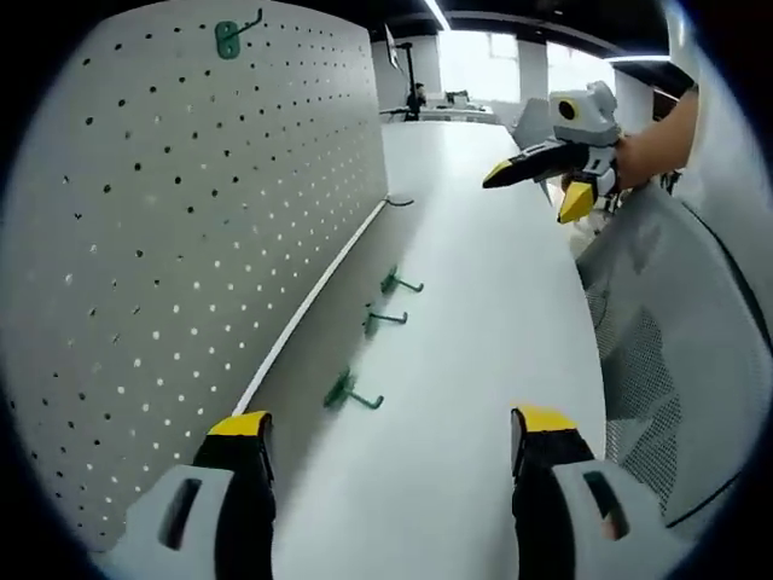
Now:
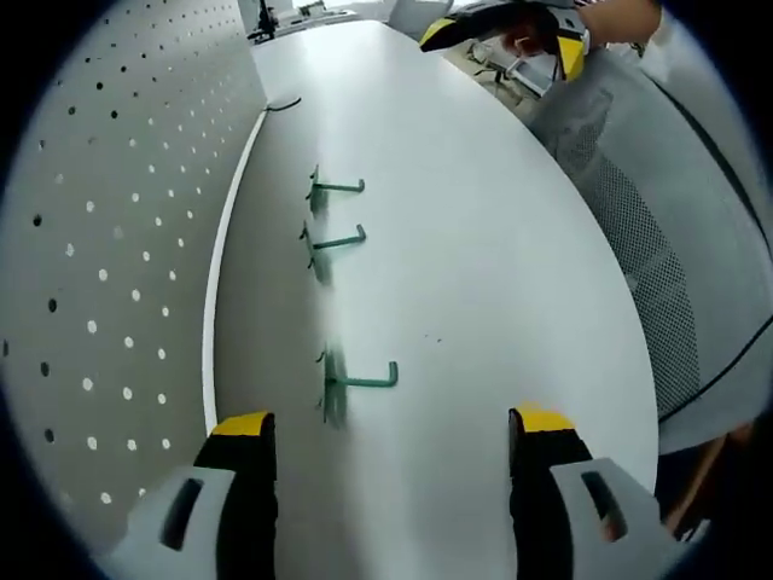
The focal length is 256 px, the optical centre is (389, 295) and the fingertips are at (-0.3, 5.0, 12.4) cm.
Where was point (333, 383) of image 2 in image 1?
[341, 389]
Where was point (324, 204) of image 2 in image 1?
[391, 291]
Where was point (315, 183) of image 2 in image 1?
[391, 275]
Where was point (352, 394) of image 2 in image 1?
[349, 401]
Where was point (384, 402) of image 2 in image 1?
[366, 416]
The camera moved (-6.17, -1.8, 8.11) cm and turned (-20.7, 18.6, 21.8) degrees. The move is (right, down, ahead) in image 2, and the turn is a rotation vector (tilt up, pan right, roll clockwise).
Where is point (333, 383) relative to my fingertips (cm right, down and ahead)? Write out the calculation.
In image 1: (341, 389)
Lens distortion: too large to triangulate
Depth by eye ≈ 14.2 cm
Right of the camera ≈ -3.3 cm
Down from the camera ≈ 5.2 cm
From the fingertips = (right, down, depth) - fingertips = (-3.3, 5.2, 14.2) - (-0.3, 5.0, 12.4) = (-3.0, 0.2, 1.8) cm
Would the fingertips close on that exact spot? no
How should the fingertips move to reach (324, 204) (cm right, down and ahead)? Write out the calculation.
In image 1: (391, 291)
Lens distortion: too large to triangulate
Depth by eye ≈ 19.5 cm
Right of the camera ≈ -5.3 cm
Down from the camera ≈ -7.4 cm
From the fingertips = (right, down, depth) - fingertips = (-5.3, -7.4, 19.5) - (-0.3, 5.0, 12.4) = (-5.0, -12.4, 7.1) cm
Would the fingertips close on that exact spot? no
